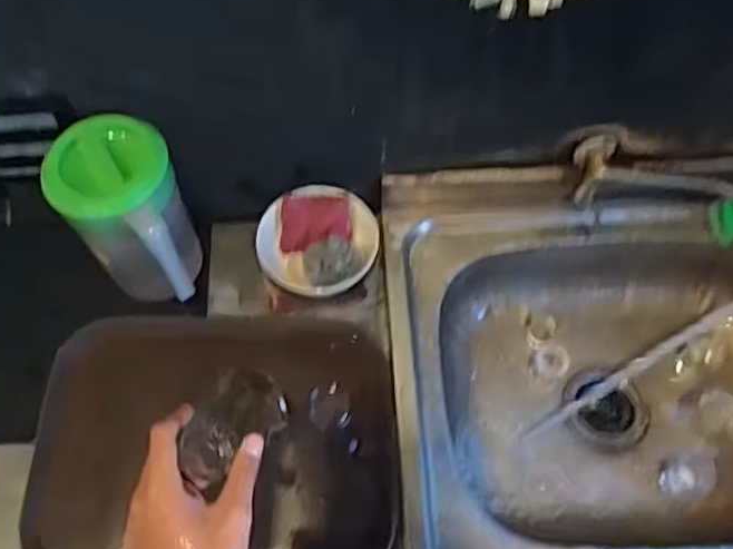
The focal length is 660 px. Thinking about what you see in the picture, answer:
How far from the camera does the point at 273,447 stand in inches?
29.31

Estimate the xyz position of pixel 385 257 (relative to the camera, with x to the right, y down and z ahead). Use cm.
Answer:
(2.4, -2.2, 84.8)

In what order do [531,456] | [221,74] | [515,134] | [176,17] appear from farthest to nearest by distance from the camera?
[531,456]
[515,134]
[221,74]
[176,17]

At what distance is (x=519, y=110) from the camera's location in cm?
75.8

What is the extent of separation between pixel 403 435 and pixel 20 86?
55.7 centimetres

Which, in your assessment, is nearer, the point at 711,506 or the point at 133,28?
the point at 133,28

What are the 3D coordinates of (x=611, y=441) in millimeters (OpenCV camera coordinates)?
(322, 221, 890)

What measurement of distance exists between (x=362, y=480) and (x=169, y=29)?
1.690ft

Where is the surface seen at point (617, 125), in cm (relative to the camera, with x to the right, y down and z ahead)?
(29.1, -17.4, 78.1)

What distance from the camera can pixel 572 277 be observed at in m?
0.96

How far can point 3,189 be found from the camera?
825mm

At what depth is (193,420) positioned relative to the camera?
520mm

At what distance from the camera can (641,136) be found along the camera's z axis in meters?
0.80

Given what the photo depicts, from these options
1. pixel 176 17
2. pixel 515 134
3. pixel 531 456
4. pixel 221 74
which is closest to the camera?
pixel 176 17

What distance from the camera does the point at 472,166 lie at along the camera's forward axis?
2.711ft

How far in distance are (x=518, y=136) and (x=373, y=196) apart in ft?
0.65

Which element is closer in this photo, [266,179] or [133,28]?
[133,28]

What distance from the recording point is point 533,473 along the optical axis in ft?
2.82

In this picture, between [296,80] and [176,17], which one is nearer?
[176,17]

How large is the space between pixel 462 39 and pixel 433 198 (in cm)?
24.9

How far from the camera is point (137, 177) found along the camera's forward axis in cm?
64.4

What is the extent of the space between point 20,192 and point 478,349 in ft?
2.14

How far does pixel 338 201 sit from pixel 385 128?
122 mm
